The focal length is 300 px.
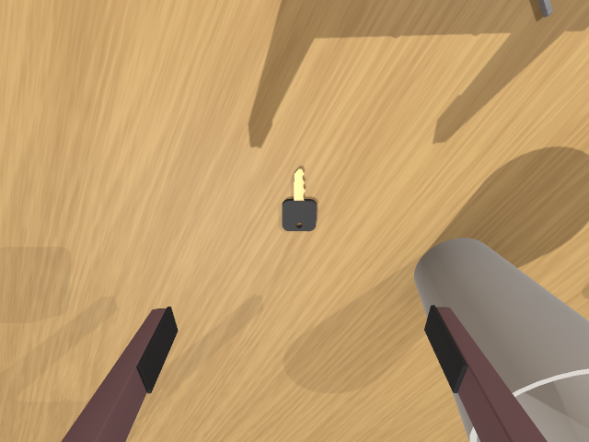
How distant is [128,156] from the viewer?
0.173m

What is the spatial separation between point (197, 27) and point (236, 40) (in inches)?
0.73

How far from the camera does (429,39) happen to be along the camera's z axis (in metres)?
0.145

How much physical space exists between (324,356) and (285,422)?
4.29 inches

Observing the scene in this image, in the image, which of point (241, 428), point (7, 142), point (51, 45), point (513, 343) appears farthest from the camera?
point (241, 428)

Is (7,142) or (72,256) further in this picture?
(72,256)

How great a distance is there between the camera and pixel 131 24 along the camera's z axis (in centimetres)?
14.2

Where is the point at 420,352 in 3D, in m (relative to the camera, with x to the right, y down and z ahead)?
(0.107, 0.112, 0.258)

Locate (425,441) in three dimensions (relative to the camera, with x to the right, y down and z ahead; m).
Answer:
(0.144, 0.242, 0.331)

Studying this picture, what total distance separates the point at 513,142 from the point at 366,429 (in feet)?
1.007

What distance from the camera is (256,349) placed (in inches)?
10.05

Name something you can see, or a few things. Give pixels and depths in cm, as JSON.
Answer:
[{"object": "cup", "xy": [514, 333], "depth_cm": 12.8}, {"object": "key", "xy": [299, 208], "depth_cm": 18.6}]

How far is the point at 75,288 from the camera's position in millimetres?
221

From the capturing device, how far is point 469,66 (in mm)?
151

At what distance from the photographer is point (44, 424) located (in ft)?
1.020

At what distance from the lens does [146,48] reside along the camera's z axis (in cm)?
14.7

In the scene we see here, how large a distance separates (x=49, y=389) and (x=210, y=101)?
0.311m

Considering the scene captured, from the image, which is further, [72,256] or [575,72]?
[72,256]
